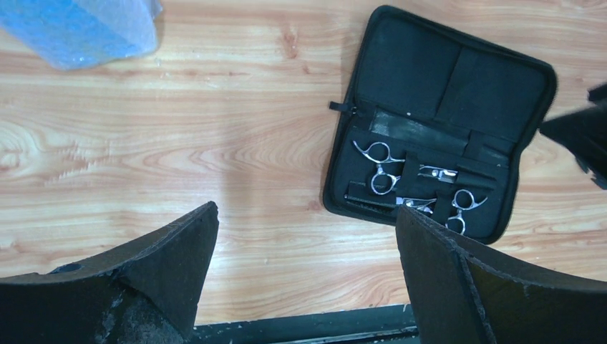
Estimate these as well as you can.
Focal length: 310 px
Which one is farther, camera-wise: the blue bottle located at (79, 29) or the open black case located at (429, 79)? the open black case
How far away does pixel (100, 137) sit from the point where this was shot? about 29 centimetres
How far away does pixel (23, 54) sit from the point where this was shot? about 27 centimetres
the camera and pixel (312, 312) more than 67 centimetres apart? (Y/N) N
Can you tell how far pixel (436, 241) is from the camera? about 10 centimetres
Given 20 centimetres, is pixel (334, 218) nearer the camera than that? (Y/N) N
